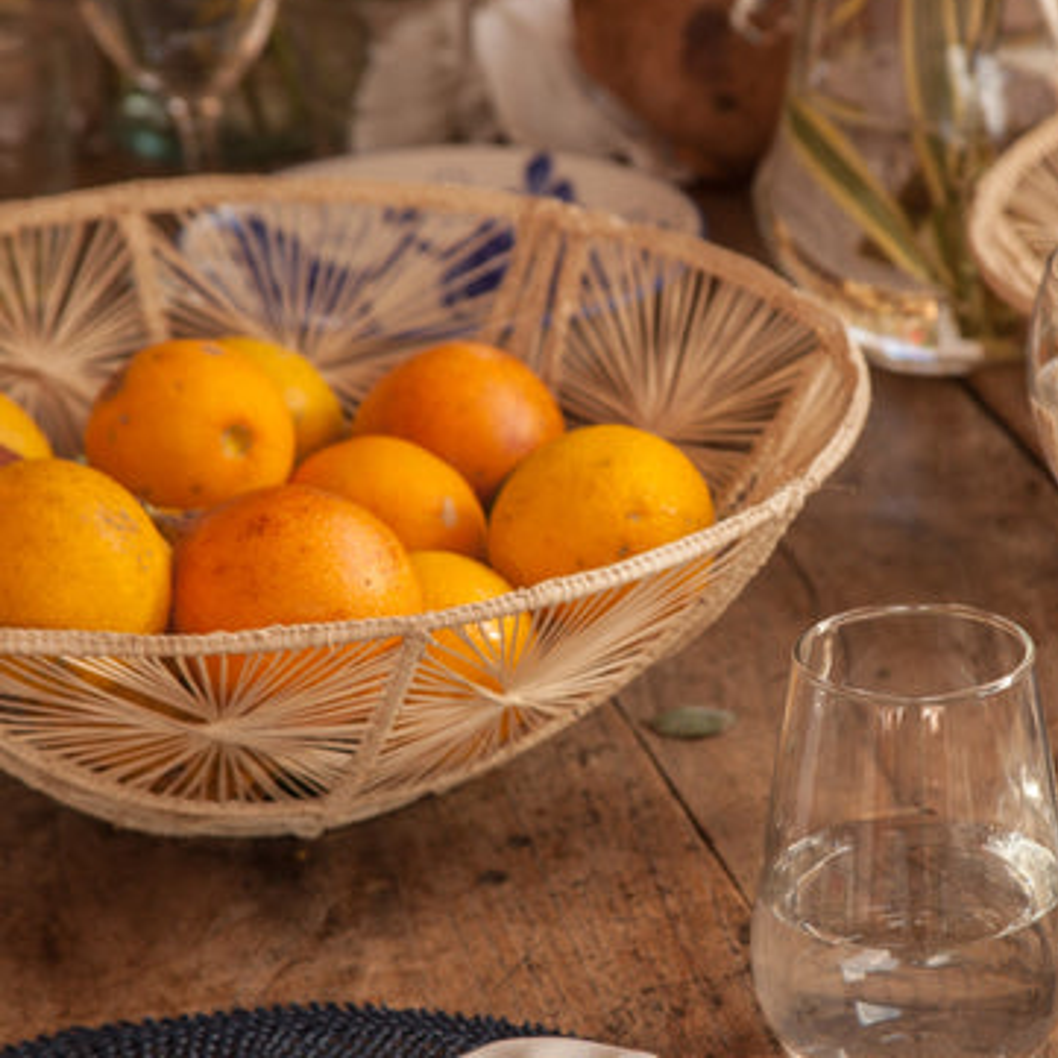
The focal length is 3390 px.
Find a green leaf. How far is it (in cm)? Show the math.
Location: (854, 186)
Endpoints: (789, 98), (930, 279)
Span in pixels = √((930 − 789)² + (279 − 98)²) = 229 px
Actual span ≈ 8.5 cm
Distance = focal length × actual span ÷ span in pixels = 3390 × 8.5 ÷ 229 = 125.8 cm
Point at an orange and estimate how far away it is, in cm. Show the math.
Location: (288, 564)
Endpoints: (177, 570), (408, 558)
Span in pixels = √((408 − 177)² + (570 − 558)²) = 231 px
Actual span ≈ 6.5 cm
Distance = focal length × actual span ÷ span in pixels = 3390 × 6.5 ÷ 231 = 95.4 cm
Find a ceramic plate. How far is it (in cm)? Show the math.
Location: (529, 177)
Endpoints: (300, 165), (693, 203)
Span in pixels = √((693 − 300)² + (203 − 165)²) = 395 px
Actual span ≈ 15.6 cm
Distance = focal length × actual span ÷ span in pixels = 3390 × 15.6 ÷ 395 = 133.9 cm
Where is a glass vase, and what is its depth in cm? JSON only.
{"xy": [918, 101], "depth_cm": 124.0}
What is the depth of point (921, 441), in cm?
120.6
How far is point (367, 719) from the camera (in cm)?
93.8
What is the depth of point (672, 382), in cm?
114.5
